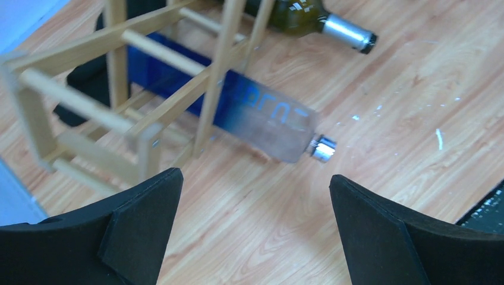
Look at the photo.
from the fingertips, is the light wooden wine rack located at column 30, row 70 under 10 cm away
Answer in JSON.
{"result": false}
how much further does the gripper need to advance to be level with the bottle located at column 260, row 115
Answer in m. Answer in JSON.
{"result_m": 0.155}
